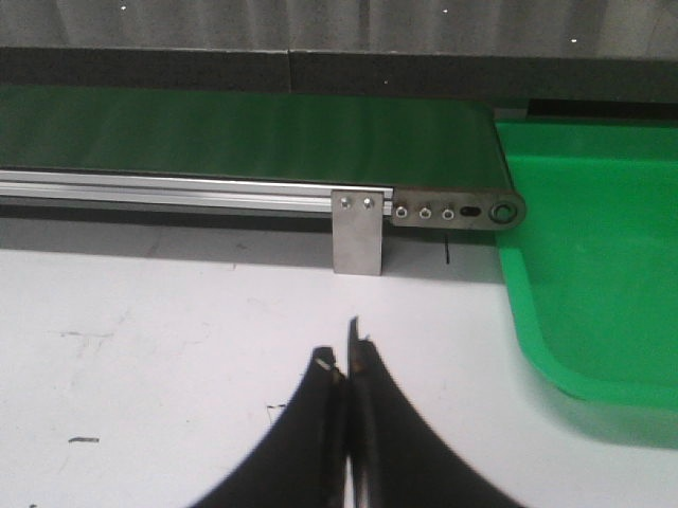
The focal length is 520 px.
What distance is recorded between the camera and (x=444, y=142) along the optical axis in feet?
1.236

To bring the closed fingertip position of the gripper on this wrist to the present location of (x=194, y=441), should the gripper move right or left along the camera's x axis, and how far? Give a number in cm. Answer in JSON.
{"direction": "left", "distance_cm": 7.5}

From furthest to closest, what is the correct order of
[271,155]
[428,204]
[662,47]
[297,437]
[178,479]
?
[662,47]
[271,155]
[428,204]
[178,479]
[297,437]

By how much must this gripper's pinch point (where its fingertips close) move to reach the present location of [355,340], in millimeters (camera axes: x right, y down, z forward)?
(9, 29, 205)

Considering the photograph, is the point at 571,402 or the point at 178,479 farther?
the point at 571,402

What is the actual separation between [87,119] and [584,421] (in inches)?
15.76

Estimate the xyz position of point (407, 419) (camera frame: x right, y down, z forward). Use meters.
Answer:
(0.011, 0.028, 0.081)

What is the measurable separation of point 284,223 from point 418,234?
10.7 centimetres

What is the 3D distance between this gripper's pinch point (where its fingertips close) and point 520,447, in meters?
0.184

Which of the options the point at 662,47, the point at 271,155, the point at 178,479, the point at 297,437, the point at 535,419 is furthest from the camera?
the point at 662,47

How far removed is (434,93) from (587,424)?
0.317 m

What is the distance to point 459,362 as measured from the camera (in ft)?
1.001

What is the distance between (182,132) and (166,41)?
0.169 meters

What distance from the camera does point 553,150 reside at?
1.635 feet

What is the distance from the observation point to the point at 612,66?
452mm

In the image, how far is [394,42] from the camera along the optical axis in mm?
494

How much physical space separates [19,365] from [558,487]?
0.980 feet

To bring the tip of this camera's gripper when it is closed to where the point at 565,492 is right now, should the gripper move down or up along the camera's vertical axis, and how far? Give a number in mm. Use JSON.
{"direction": "down", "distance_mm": 84}

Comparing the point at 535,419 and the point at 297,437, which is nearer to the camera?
the point at 297,437

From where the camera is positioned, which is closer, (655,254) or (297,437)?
(297,437)

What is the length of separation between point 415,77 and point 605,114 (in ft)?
0.589

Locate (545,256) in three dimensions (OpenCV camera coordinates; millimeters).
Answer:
(153, 11, 382)

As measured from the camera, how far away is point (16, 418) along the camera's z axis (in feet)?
0.914

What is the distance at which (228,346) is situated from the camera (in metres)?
0.318

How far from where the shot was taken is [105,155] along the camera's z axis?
36.4cm

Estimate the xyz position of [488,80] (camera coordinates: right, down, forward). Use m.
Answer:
(0.138, -0.145, 0.471)

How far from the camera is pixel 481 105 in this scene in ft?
1.406
